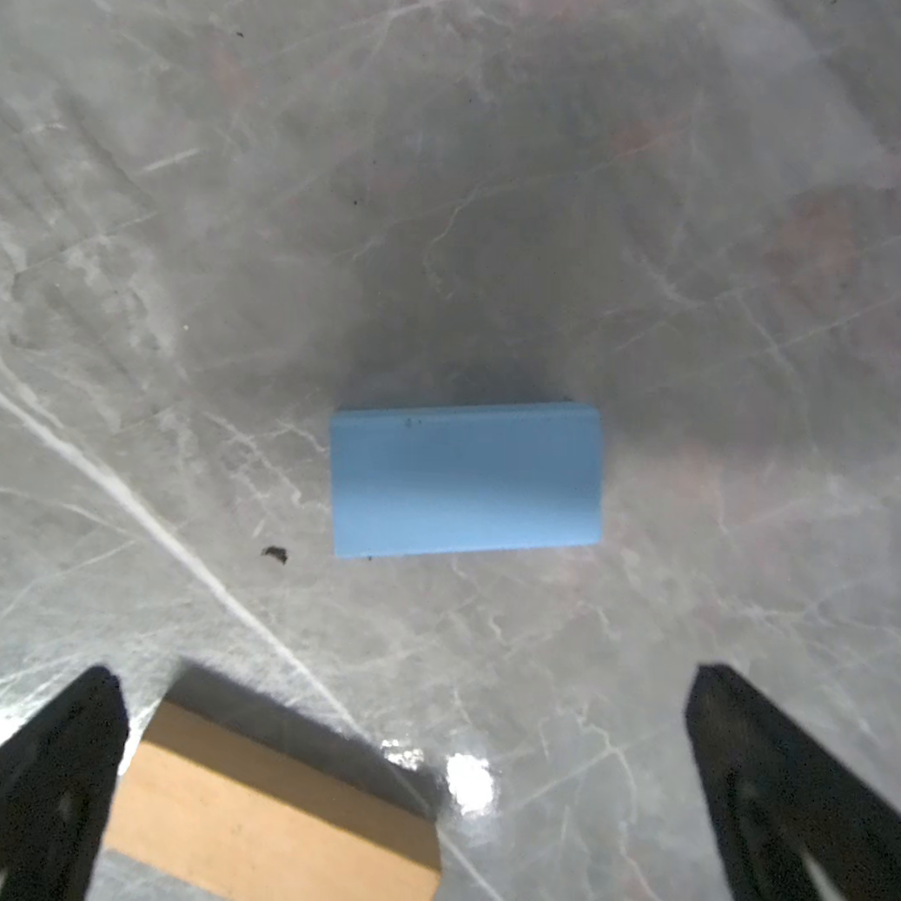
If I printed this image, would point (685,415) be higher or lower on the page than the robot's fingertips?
Point (685,415) is higher in the image.
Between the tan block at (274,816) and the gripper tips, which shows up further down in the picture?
The tan block at (274,816) is further down in the picture.
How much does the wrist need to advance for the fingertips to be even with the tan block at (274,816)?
Approx. 1.5 cm.
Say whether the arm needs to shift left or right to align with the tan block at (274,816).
It's left for the tan block at (274,816).
